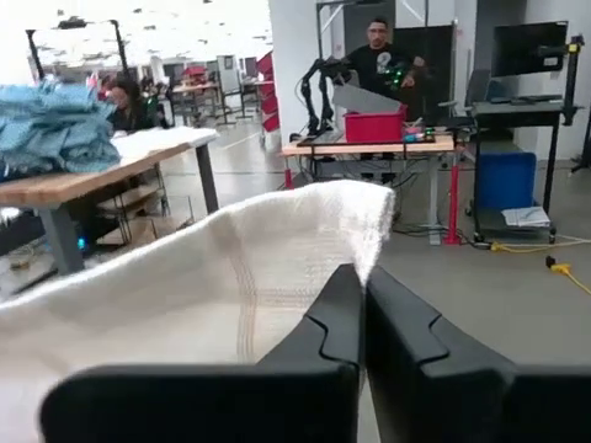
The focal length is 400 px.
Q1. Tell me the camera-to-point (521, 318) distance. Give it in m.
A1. 2.13 meters

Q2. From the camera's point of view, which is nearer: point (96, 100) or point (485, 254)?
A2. Point (96, 100)

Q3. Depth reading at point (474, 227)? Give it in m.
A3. 3.19 meters

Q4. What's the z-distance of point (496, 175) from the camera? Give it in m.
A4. 3.31 meters

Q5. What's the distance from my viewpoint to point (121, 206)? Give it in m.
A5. 2.90 meters

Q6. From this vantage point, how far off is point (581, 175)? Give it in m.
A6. 4.31 meters

